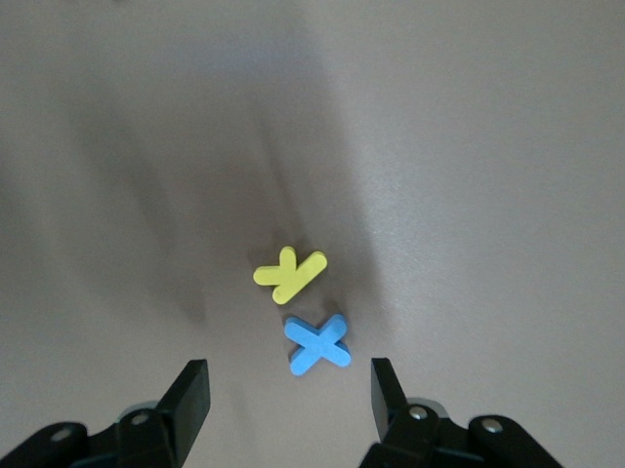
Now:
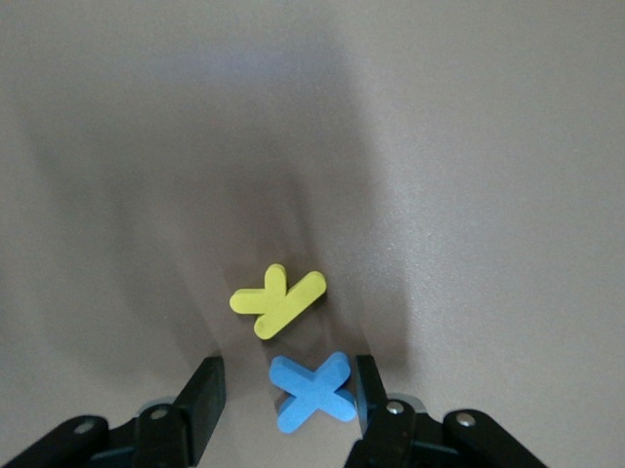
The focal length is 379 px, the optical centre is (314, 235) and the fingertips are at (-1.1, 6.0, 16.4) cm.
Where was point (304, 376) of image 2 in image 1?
[311, 332]
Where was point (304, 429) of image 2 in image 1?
[311, 372]
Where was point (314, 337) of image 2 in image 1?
[318, 302]
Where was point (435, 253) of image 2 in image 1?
[411, 235]
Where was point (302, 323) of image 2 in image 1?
[308, 291]
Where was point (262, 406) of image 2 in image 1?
[277, 354]
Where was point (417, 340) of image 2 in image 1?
[399, 303]
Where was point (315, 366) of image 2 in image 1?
[320, 324]
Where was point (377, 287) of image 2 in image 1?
[366, 262]
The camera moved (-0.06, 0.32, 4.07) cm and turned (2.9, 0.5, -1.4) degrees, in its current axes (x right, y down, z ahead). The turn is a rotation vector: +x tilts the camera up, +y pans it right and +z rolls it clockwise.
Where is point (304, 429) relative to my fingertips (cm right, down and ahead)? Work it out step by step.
Same point in image 1: (311, 372)
Lens distortion: small
Without the rotation = (311, 372) rotated by (-2.9, -0.5, 1.4) degrees = (304, 394)
Shift in y = 394 - 429 = -35 px
Pixels from centre = 394 - 235 = 159 px
Depth = (focal length · move down - pixels from centre · move ahead) / shift = (379 · 0.32 - 159 · 4.07) / (-35) = (121.28 - 647.13) / (-35) = -525.85 / (-35) = 15.0 cm
Right of the camera = (x - centre x) · depth / focal length = (304 - 314) · 15.0 / 379 = -0.4 cm
Down from the camera = (y - centre y) · depth / focal length = (429 - 235) · 15.0 / 379 = 7.7 cm
Offset = (right, down, depth) - fingertips = (-0.4, 7.7, 15.0) - (-1.1, 6.0, 16.4) = (0.7, 1.7, -1.4) cm
Between the fingers? maybe
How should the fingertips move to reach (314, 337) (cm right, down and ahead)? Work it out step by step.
Same point in image 1: (318, 302)
Lens distortion: small
Without the rotation = (318, 302) rotated by (-2.9, -0.5, 1.4) degrees = (313, 322)
Shift in y = 322 - 337 = -15 px
Pixels from centre = 322 - 235 = 87 px
Depth = (focal length · move down - pixels from centre · move ahead) / shift = (379 · 0.32 - 87 · 4.07) / (-15) = (121.28 - 354.09) / (-15) = -232.81 / (-15) = 15.5 cm
Right of the camera = (x - centre x) · depth / focal length = (314 - 314) · 15.5 / 379 = 0.0 cm
Down from the camera = (y - centre y) · depth / focal length = (337 - 235) · 15.5 / 379 = 4.2 cm
Offset = (right, down, depth) - fingertips = (0.0, 4.2, 15.5) - (-1.1, 6.0, 16.4) = (1.1, -1.8, -0.9) cm
Between the fingers? no
